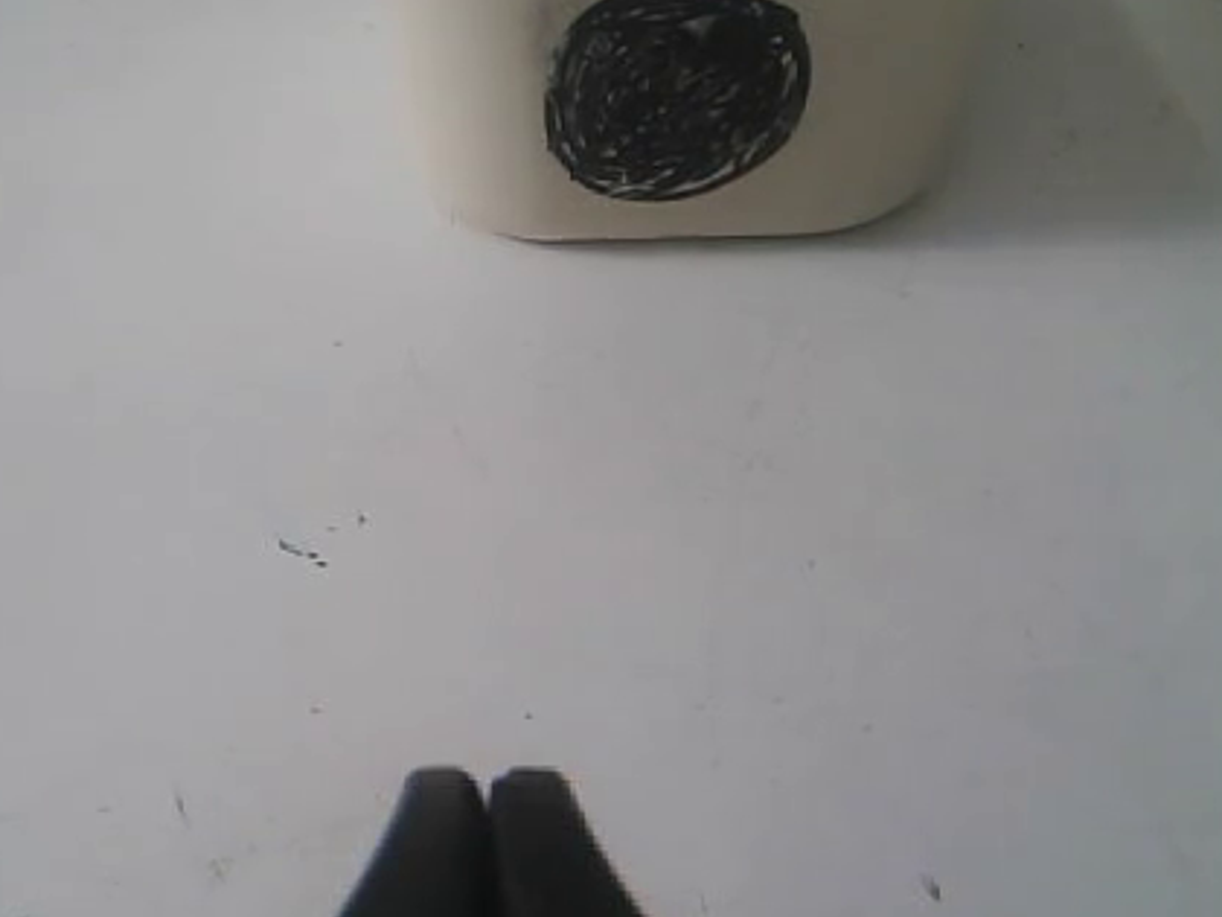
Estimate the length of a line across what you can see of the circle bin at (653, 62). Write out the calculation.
Physical size ≈ 14.2 cm
Edges: (402, 48), (970, 48)
Size in the image = 970 − 402 = 568 px
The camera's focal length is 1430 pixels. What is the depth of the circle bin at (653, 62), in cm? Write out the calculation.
Depth = focal length × physical size / size in the image = 1430 × 14.2 / 568 = 35.8 cm
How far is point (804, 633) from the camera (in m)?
0.297
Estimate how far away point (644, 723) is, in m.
0.280
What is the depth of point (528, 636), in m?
0.298
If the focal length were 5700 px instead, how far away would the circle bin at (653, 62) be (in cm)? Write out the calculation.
Depth = focal length × physical size / size in the image = 5700 × 14.2 / 568 = 142.5 cm
